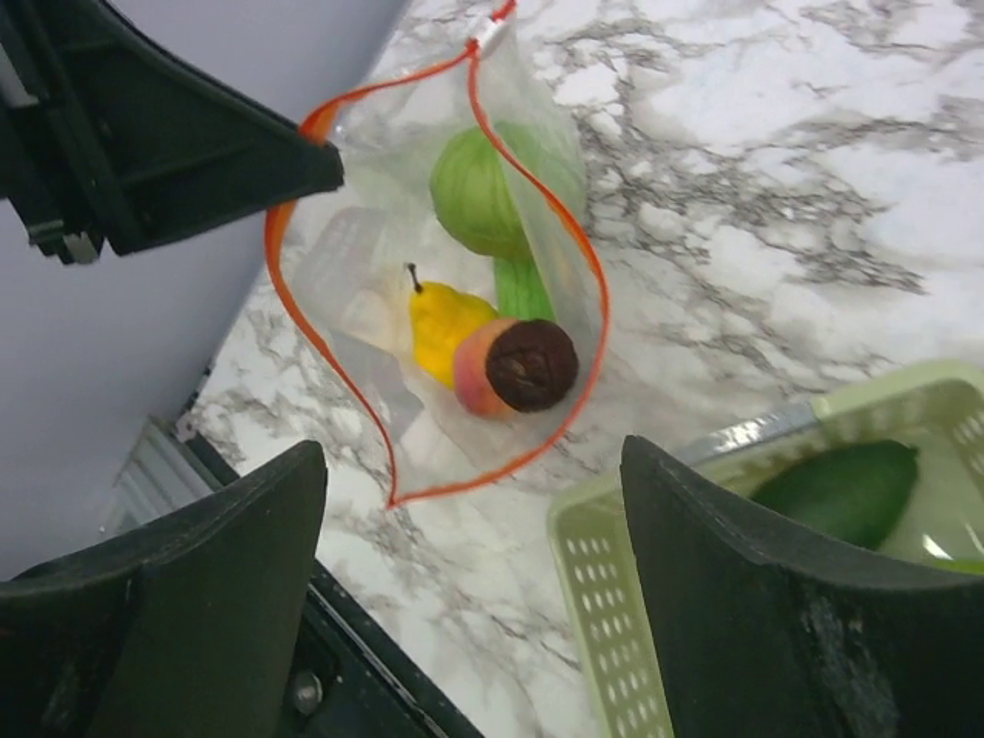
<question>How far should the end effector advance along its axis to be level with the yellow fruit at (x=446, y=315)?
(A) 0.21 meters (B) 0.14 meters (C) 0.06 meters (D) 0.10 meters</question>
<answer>A</answer>
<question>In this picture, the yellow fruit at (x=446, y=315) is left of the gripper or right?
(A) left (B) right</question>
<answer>A</answer>
